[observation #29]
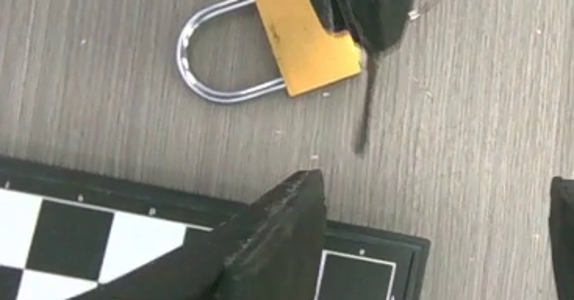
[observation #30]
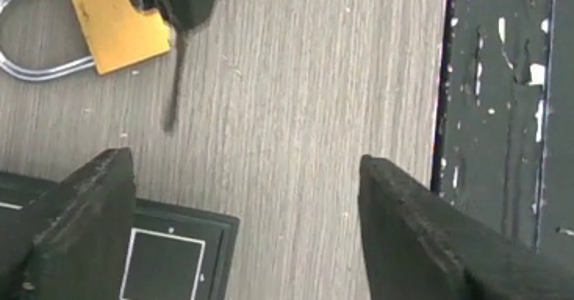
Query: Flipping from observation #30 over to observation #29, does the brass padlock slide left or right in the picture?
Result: Right.
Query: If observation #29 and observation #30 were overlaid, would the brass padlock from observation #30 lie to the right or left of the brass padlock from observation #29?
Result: Left.
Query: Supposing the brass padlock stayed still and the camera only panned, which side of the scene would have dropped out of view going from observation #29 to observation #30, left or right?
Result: Left.
